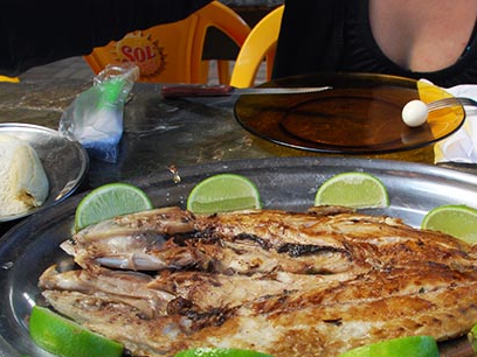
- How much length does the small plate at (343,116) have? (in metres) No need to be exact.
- My estimate is 0.22 m.
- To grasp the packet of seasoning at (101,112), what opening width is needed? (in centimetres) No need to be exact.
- Approximately 5 cm.
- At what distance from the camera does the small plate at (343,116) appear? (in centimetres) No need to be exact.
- The camera is 69 cm from the small plate at (343,116).
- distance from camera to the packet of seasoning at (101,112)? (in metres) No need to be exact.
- I'd estimate 0.68 m.
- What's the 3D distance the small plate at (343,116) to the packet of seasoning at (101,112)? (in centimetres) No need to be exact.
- My estimate is 23 cm.
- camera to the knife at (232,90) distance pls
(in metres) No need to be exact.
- Its depth is about 0.74 m.
